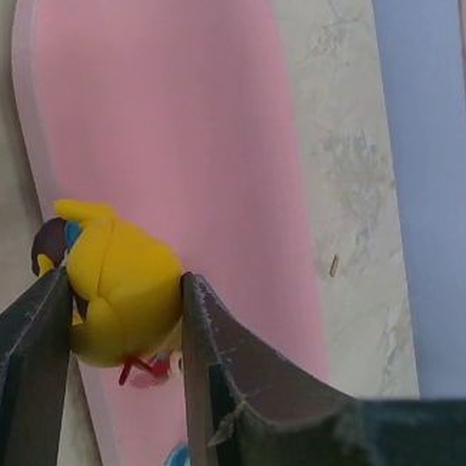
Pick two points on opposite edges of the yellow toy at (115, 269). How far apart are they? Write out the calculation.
Real size ~ 3.3 cm
Edges: (71, 337), (142, 230)
Size in pixels = sqrt((142 - 71)**2 + (337 - 230)**2) = 128 px
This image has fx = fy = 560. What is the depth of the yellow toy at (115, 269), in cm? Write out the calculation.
Distance from the camera = focal length * real size / size in pixels = 560 * 3.3 / 128 = 14.4 cm
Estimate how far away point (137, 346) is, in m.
0.137
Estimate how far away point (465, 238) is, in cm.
53.3
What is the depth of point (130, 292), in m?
0.135
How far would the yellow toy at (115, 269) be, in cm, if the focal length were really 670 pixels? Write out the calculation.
Distance from the camera = focal length * real size / size in pixels = 670 * 3.3 / 128 = 17.3 cm
